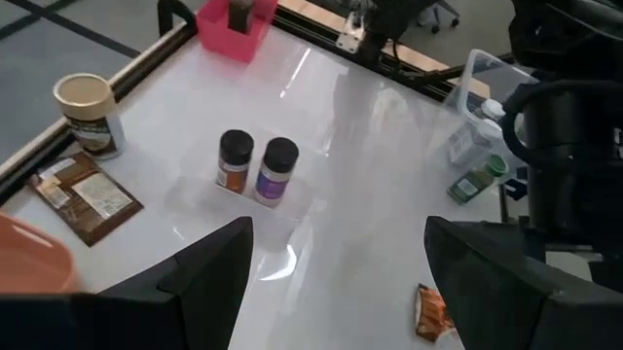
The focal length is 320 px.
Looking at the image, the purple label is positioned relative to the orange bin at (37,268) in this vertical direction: up.
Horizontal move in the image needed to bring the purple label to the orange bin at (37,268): left.
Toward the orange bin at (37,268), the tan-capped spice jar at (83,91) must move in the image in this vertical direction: down.
